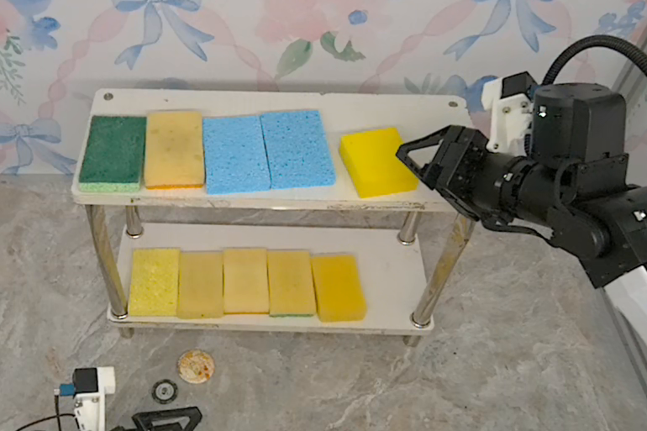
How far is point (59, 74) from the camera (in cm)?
108.8
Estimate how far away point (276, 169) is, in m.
0.74
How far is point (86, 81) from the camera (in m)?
1.09
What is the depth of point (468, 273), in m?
1.10
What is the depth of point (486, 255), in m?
1.12
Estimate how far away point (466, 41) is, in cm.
104.4
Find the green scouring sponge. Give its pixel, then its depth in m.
(114, 150), 0.749 m
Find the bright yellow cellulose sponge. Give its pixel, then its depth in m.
(155, 288), 0.976 m
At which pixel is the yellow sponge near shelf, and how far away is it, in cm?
(340, 296), 96.3 cm
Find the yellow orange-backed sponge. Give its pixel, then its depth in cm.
(245, 293), 96.3 cm
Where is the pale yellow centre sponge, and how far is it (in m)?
(201, 275), 0.991 m
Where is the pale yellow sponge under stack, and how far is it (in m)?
(173, 158), 0.744 m
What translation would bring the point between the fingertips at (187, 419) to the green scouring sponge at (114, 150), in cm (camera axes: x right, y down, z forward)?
-8.7, -32.2, -0.3
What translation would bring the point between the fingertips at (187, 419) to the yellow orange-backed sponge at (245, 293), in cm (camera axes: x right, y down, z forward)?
7.2, -13.5, 21.1
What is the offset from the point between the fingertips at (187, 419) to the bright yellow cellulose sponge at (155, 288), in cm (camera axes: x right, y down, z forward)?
-6.8, -14.1, 22.4
